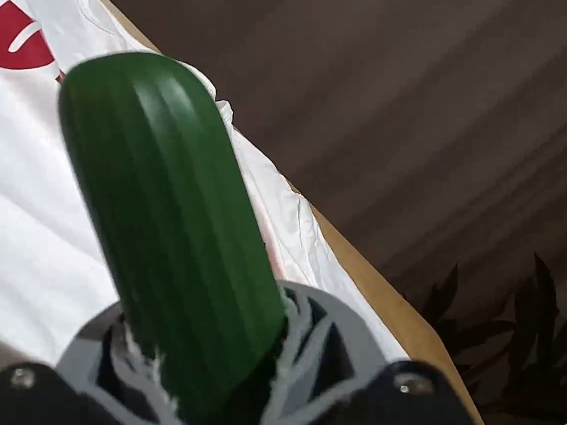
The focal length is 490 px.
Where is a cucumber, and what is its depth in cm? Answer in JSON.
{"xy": [174, 207], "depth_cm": 8.2}
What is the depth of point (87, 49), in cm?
33.6
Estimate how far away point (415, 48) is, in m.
1.104
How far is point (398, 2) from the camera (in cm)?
106.4
